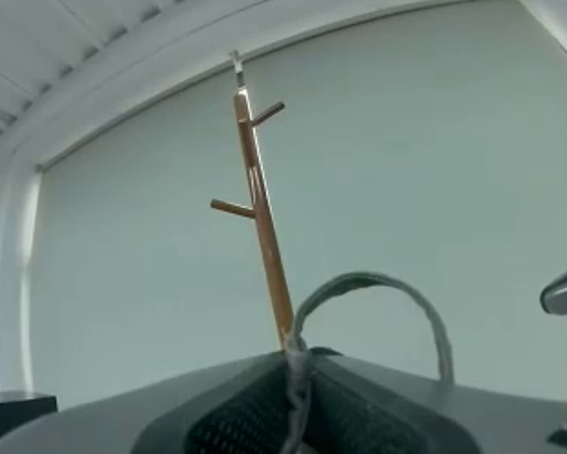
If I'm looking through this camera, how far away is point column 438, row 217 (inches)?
37.0 inches
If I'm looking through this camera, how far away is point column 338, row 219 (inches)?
41.4 inches
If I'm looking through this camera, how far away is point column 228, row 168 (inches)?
49.7 inches
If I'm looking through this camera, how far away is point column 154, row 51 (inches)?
54.6 inches
